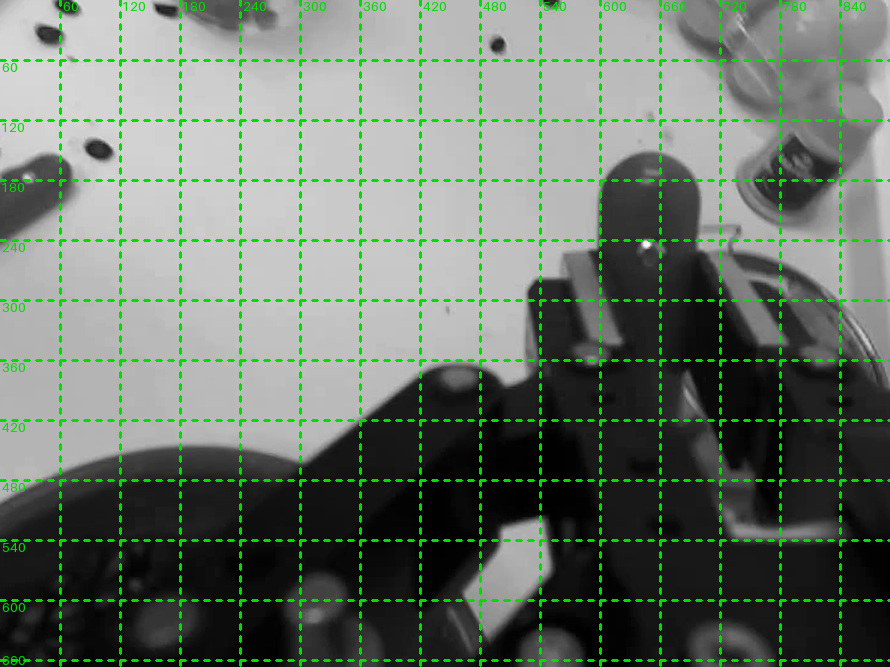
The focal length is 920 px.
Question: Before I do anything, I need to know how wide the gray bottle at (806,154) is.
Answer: About 1.4 inches.

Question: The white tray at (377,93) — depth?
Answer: About 16.8 inches.

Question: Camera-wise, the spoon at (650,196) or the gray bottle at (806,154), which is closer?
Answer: The spoon.

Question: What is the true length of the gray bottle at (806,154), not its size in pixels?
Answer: About 3.0 inches.

